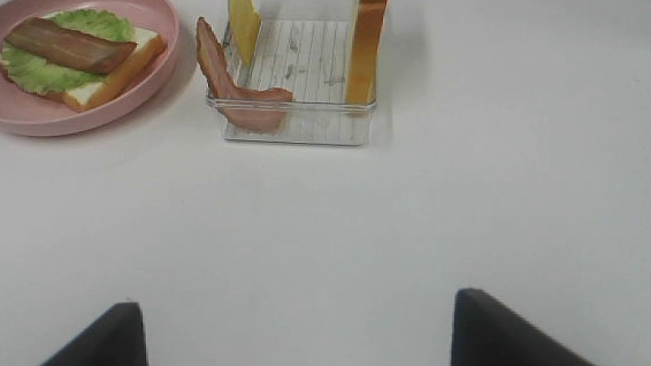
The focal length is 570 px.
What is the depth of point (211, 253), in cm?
41.1
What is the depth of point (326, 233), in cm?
41.8
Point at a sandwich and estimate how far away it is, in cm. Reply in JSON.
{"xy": [76, 58], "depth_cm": 51.1}
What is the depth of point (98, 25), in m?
0.543
